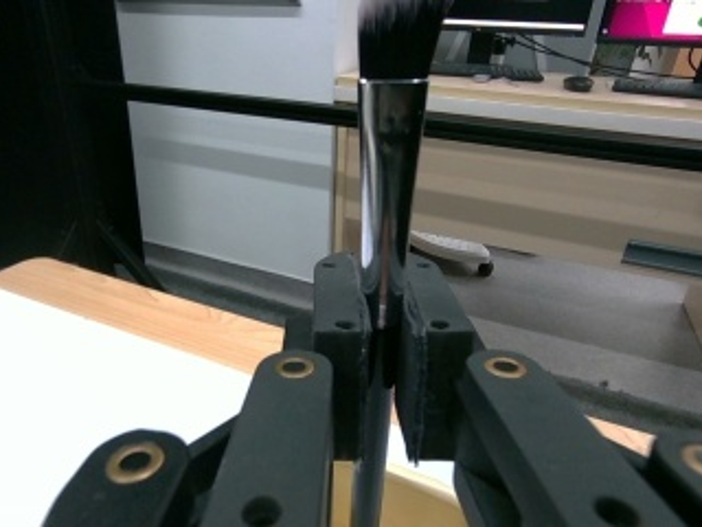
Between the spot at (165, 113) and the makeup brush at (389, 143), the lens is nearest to the makeup brush at (389, 143).
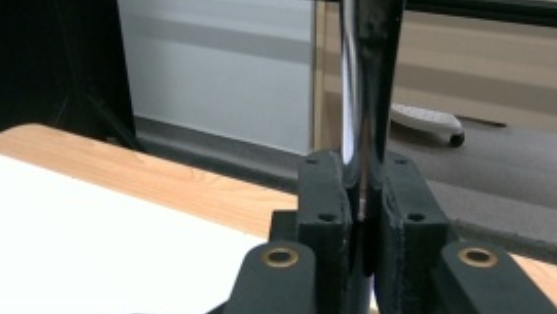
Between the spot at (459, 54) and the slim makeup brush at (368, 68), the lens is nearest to the slim makeup brush at (368, 68).
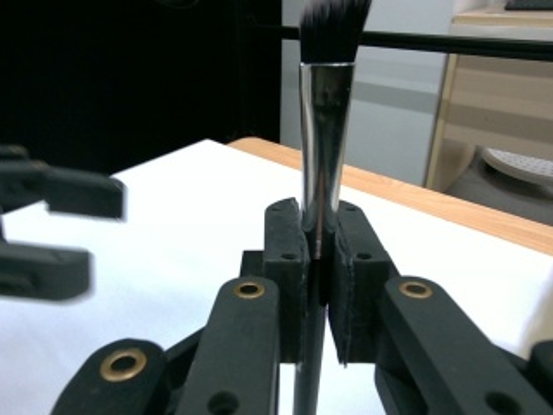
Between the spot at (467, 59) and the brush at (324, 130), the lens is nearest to the brush at (324, 130).
